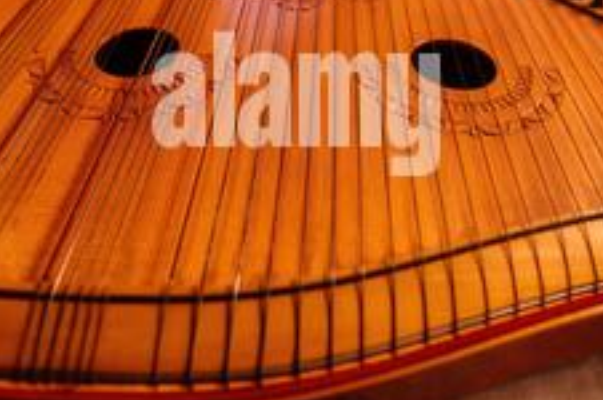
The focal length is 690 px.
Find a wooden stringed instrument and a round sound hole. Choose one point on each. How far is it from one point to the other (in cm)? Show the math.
Wooden stringed instrument: at (278, 230), depth ≈ 27.6 cm
Round sound hole: at (454, 62), depth ≈ 36.7 cm
Gap in the image plane ≈ 11.9 cm
Depth gap = 36.7 - 27.6 = 9.1 cm
Straight-line distance = √(gap in the image plane² + depth gap²) = √(11.9² + 9.1²) = 15.0 cm
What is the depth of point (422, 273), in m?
0.27
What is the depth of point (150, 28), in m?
0.38
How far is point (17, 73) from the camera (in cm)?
34.2
